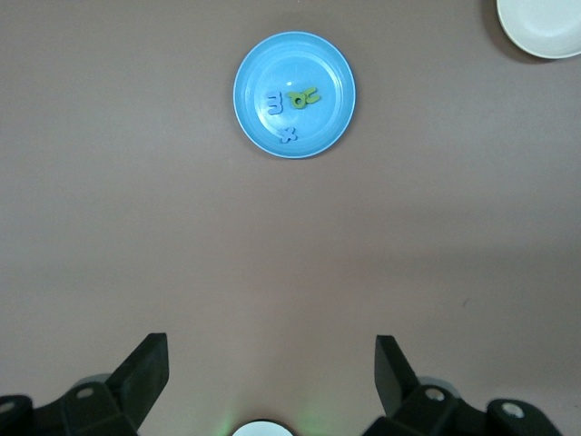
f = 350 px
Looking through the camera, the spot at (473, 378) is about 66.9 cm away.
Straight-line distance, the spot at (137, 124) to the spot at (473, 378): 77.6 cm.
The spot at (503, 363) and the spot at (338, 110) are 56.5 cm apart.
The depth of the spot at (137, 124) is 60.8 cm.
The distance separating the spot at (347, 229) and the spot at (392, 163) is roughly 13.8 cm.
